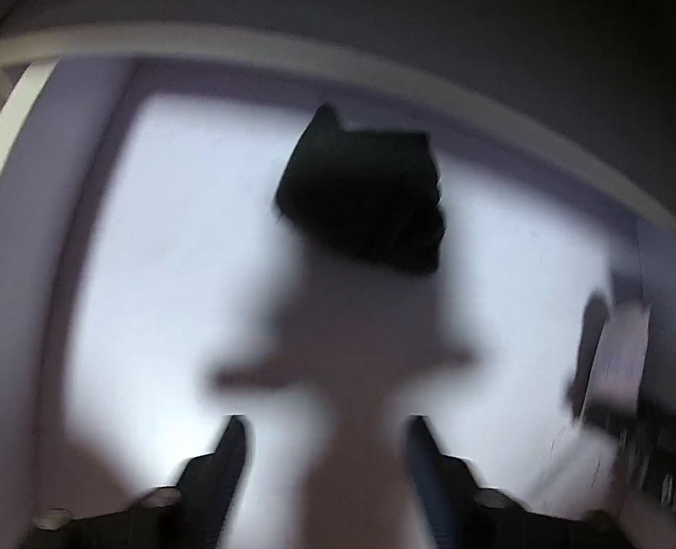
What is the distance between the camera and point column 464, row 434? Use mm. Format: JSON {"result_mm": 190}
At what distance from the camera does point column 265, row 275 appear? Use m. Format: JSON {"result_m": 0.186}
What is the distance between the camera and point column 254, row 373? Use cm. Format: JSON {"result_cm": 17.2}
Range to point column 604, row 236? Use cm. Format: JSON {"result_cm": 26.8}
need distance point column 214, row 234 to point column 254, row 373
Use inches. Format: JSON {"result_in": 2.8}
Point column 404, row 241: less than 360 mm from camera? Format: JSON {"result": true}
